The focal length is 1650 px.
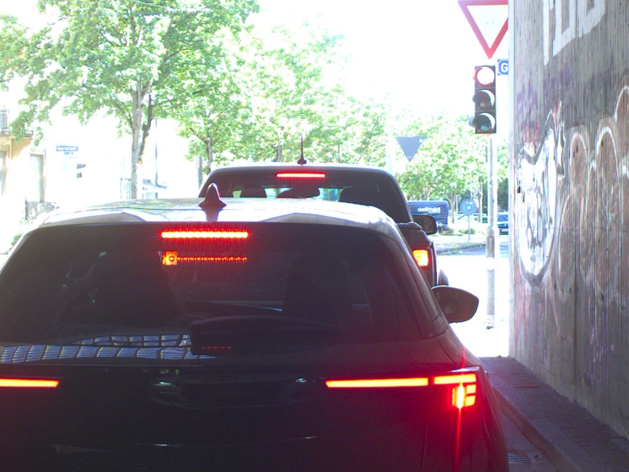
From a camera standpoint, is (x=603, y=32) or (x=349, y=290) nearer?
(x=349, y=290)

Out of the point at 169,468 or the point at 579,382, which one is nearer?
the point at 169,468

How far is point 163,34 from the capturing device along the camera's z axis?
5403cm

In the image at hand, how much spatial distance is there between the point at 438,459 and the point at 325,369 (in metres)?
0.39

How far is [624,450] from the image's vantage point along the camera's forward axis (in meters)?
9.80

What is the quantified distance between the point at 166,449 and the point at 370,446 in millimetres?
544

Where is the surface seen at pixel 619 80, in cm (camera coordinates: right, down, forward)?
(196, -99, 1059)

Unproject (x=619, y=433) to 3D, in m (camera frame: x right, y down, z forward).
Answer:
(1.96, 1.26, 10.61)

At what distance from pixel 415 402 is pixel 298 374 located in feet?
1.09

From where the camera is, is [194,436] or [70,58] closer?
[194,436]

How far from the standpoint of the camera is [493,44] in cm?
1922

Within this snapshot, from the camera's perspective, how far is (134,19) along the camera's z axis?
56832mm

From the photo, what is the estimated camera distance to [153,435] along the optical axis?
14.1 ft

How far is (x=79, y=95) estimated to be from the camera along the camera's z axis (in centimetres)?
5843

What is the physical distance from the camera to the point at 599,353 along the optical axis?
37.5 ft

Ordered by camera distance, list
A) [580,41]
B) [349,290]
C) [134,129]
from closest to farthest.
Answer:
[349,290] → [580,41] → [134,129]

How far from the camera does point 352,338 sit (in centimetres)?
450

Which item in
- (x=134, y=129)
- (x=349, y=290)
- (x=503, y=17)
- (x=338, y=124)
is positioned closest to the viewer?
(x=349, y=290)

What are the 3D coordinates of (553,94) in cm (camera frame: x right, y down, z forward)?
(199, -116, 1370)

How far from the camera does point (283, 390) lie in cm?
434

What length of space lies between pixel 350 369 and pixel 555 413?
7437mm

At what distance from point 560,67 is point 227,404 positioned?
952cm

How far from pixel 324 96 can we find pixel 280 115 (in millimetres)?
11166
